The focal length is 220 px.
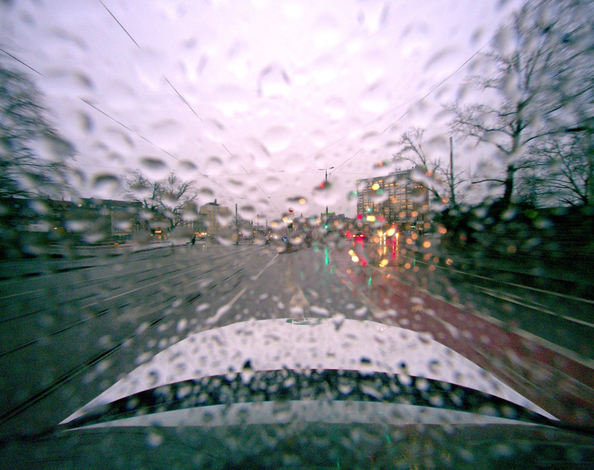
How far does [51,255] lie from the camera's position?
21626mm

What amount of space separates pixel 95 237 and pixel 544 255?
35.3m

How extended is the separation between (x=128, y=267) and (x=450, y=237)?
32217 mm

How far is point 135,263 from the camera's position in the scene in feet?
80.4

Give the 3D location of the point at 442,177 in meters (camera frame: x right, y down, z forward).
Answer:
(19.32, -7.49, 30.31)

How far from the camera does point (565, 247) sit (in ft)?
31.3

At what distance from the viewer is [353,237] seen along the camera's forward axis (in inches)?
1783

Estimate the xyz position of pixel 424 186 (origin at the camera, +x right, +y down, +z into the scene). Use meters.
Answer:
(15.62, -5.90, 28.08)

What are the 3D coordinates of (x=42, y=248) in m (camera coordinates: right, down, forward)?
(-24.91, 1.43, 21.44)

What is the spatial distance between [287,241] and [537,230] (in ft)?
49.3

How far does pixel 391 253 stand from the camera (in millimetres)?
79906

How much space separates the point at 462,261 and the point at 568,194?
4011 centimetres

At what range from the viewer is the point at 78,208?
22.5m

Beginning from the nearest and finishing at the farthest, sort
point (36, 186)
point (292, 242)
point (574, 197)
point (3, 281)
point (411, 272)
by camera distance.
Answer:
1. point (411, 272)
2. point (3, 281)
3. point (292, 242)
4. point (36, 186)
5. point (574, 197)

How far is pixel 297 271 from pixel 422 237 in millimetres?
30457

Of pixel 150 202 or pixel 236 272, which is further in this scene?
pixel 150 202

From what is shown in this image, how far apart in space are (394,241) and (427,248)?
207ft

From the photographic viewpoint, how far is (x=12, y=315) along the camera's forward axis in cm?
473

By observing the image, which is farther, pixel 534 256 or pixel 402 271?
pixel 534 256

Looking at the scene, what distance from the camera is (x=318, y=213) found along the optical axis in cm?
2321

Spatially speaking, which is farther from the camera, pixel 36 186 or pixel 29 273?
pixel 36 186

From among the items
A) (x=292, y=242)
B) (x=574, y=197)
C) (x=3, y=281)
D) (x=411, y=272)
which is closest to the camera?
(x=411, y=272)

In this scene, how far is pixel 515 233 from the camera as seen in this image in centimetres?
1179
